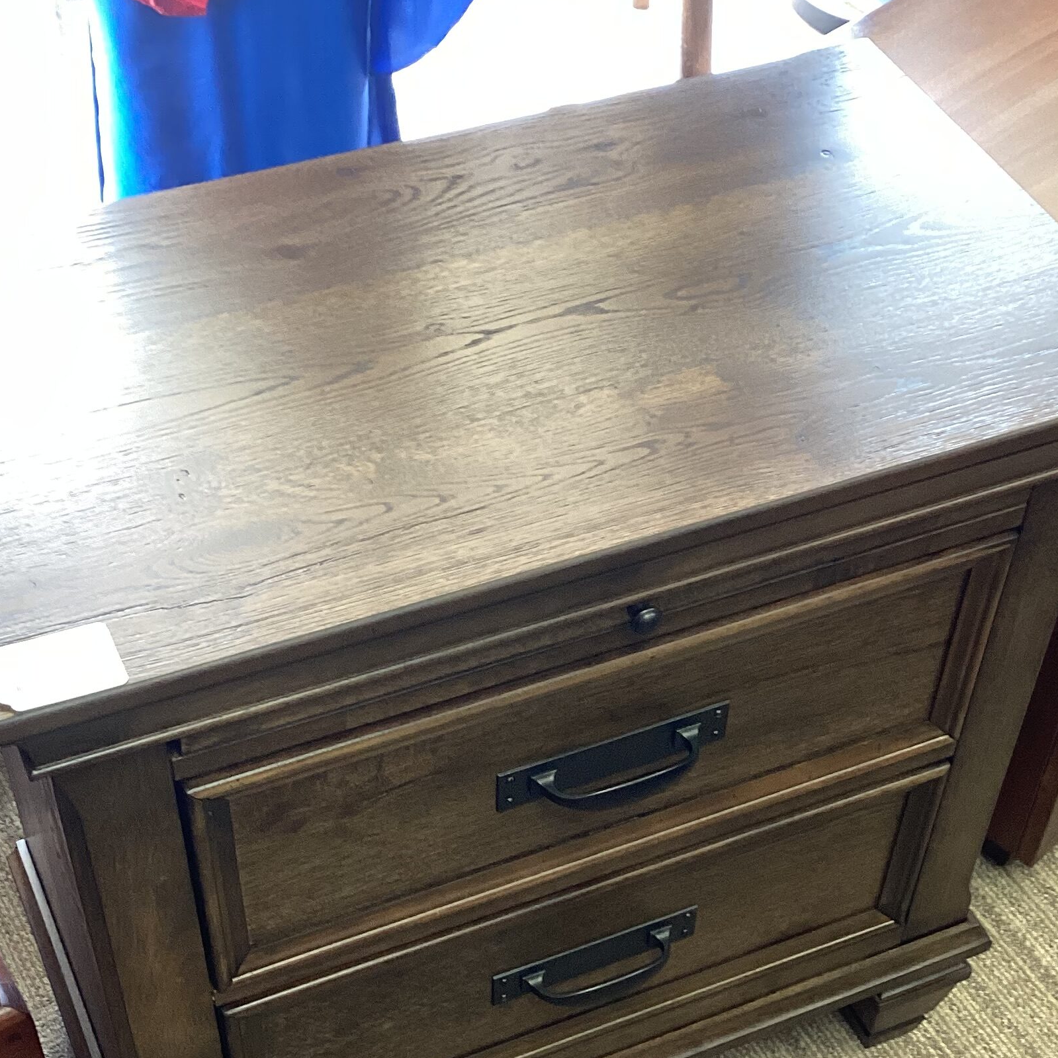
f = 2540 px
**From where the camera is, is the lower drawer near <573, 957> the more distant one compared to the point at <530, 499>?
A: Yes
B: No**
A

**Distance of the point at <258, 779> from the lens?
A: 596 cm
B: 145 cm
C: 294 cm
D: 72 cm**
B

**Figure out whether the white price tag near <51, 669> or the black metal drawer pull near <612, 761> is nearer the camera.
A: the black metal drawer pull
B: the white price tag**
B

**Now find how far the white price tag near <51, 669> is from the point at <703, 1010>.
A: 68 cm
B: 129 cm**
A

**quick q: the point at <703, 1010> farther from cam than the dark brown furniture piece near <510, 611>?
A: Yes
B: No**
A

**camera to the point at <913, 687> distance pls
A: 369 cm
B: 113 cm
C: 249 cm
D: 168 cm**
D

**How far is the point at <258, 779> located from the lower drawer near <573, 957>?
A: 72 cm
B: 35 cm**
B

